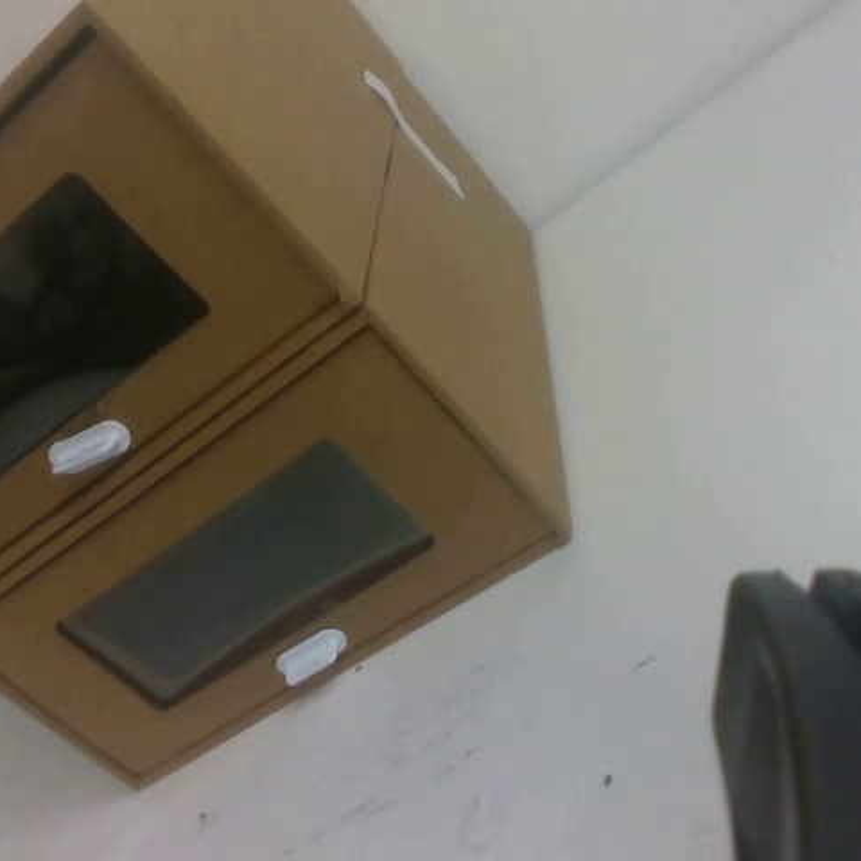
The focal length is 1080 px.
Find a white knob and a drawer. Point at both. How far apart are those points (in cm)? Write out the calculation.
White knob: at (104, 440), depth ≈ 45.2 cm
Drawer: at (345, 510), depth ≈ 47.1 cm
Offset across the image ≈ 10.4 cm
Depth offset = 47.1 - 45.2 = 1.9 cm
Total distance = √(offset across the image² + depth offset²) = √(10.4² + 1.9²) = 10.6 cm
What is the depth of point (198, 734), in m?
0.557
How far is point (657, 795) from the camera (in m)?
0.346
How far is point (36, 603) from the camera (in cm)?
50.9
